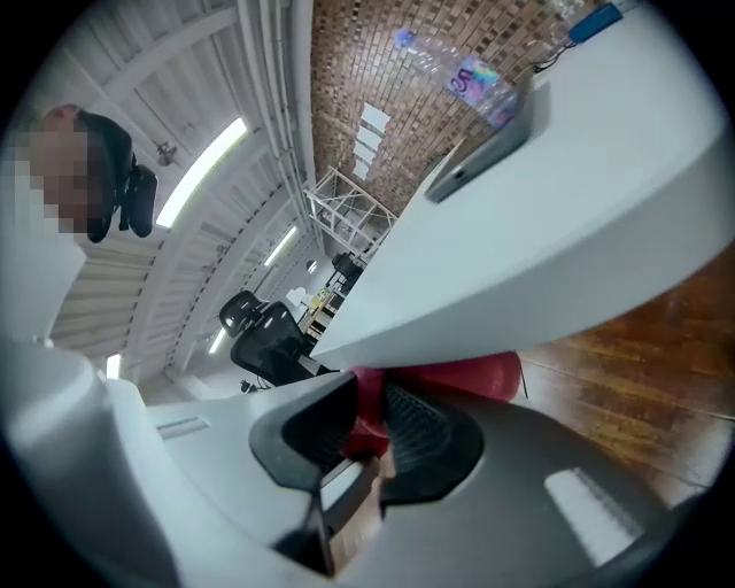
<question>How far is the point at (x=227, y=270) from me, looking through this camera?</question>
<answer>Approx. 296.7 centimeters</answer>
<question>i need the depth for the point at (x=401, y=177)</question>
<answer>Approx. 186.5 centimeters</answer>
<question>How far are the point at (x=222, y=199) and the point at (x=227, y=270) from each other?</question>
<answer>Approx. 155.2 centimeters</answer>
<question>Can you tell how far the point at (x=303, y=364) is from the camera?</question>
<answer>Approx. 101.8 centimeters</answer>
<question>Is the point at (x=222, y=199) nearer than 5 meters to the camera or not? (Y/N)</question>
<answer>Y</answer>
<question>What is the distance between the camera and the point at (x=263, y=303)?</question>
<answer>Approx. 101.4 centimeters</answer>
